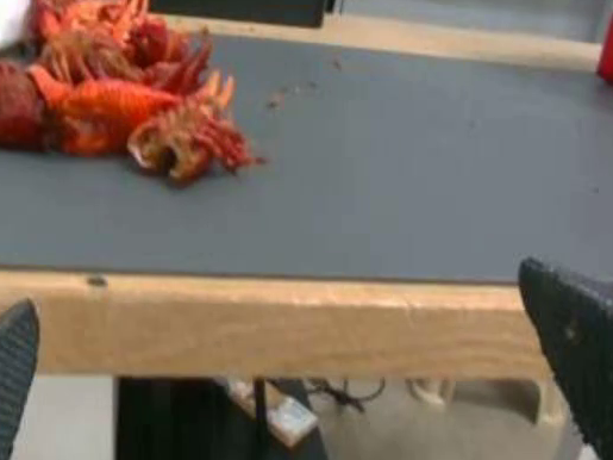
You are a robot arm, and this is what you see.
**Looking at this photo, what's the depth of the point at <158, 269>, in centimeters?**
About 16.8 cm

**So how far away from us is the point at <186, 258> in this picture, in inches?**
About 7.0 in

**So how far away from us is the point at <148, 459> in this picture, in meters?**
About 1.095 m

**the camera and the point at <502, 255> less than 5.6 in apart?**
No

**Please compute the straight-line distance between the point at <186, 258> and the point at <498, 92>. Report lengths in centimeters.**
About 36.7 cm

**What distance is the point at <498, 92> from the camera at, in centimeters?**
About 48.2 cm

